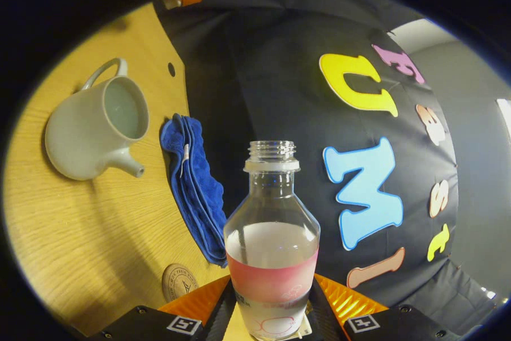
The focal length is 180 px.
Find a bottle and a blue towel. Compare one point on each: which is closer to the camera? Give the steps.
Bottle: at (272, 230), depth ≈ 9.0 cm
Blue towel: at (196, 189), depth ≈ 28.8 cm
Comparison: 9.0 < 28.8
Closer to the camera: bottle
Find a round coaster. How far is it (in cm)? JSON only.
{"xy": [178, 280], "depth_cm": 18.5}
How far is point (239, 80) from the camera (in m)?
0.47
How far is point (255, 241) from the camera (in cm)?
8.8
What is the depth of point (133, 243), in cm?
14.8
